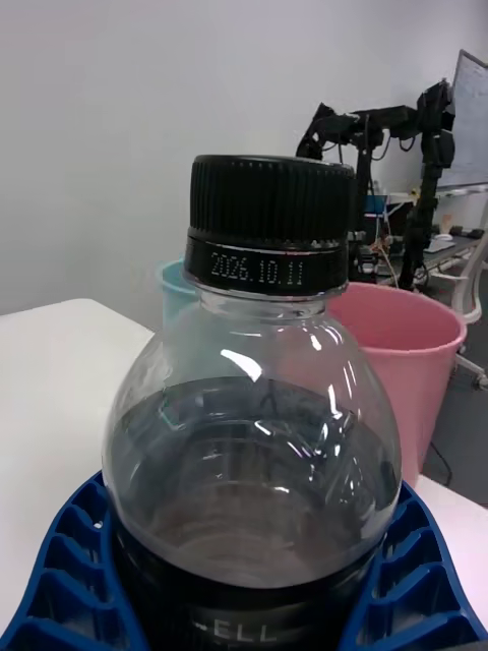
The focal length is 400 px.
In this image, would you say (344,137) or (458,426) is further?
(458,426)

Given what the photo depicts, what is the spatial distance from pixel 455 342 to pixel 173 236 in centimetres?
160.6

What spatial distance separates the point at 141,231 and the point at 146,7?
0.79m

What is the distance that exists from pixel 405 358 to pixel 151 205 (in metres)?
1.55

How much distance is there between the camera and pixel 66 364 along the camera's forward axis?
2.272 ft

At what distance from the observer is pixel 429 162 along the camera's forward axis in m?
0.77

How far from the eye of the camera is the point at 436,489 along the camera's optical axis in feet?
1.50

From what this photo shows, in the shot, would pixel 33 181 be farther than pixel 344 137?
Yes

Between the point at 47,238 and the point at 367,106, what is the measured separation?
223.0 cm

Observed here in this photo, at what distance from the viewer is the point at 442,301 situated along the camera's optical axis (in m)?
2.23

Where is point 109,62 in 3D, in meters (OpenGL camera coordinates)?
(-0.453, 0.923, -1.369)

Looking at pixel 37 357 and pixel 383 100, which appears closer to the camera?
pixel 37 357

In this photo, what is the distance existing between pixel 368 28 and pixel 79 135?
79.17 inches

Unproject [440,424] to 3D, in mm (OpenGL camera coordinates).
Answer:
(963, -460, -1901)

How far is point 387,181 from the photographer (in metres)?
3.06

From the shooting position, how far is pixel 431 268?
6.793ft

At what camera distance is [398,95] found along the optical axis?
2.82 m

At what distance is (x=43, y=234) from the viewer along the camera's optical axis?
54.77 inches

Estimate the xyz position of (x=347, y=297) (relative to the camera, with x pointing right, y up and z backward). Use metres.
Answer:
(0.115, 0.033, -0.429)

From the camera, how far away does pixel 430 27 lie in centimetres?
289.8

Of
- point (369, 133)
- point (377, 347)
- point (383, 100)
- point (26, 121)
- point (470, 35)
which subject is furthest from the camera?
point (470, 35)

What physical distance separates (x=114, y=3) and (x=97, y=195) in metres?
0.63

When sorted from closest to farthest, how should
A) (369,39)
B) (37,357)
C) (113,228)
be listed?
(37,357)
(113,228)
(369,39)
